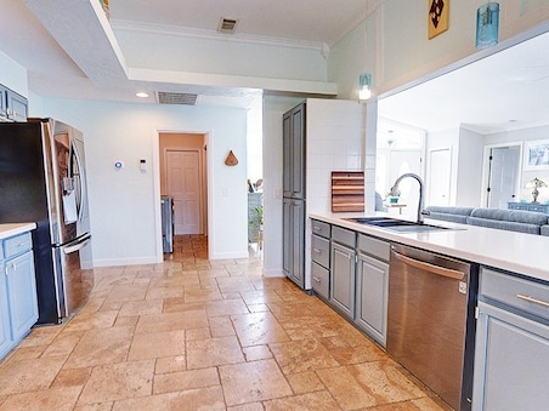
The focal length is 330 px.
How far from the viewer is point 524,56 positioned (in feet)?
14.1

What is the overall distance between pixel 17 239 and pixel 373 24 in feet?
11.6

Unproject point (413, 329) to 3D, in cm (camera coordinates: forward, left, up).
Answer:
(203, -84, -75)

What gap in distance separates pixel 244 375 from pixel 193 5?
3.07 metres

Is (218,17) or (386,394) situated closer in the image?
(386,394)

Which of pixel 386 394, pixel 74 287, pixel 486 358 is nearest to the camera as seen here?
pixel 486 358

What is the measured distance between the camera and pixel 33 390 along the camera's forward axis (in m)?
1.92

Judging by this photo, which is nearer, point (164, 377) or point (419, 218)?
point (164, 377)

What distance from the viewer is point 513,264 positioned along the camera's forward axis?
1420 mm

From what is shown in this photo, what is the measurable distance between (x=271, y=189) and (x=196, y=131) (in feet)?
5.94

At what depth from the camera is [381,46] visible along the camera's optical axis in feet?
9.96

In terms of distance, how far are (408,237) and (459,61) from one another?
1228 mm

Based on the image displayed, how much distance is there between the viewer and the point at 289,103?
4175mm

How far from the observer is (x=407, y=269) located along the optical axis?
6.84ft

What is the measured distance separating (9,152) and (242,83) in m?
2.25

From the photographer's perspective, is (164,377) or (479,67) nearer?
(164,377)

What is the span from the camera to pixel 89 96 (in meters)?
4.43

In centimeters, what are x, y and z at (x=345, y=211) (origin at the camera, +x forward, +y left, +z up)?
(362, -77, -7)

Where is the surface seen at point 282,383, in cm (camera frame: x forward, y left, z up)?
(202, -5, -110)

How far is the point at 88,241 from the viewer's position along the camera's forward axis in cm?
340

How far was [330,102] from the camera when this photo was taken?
349 centimetres

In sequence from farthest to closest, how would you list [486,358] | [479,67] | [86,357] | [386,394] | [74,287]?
[479,67] → [74,287] → [86,357] → [386,394] → [486,358]

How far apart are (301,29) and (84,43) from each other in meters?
2.12
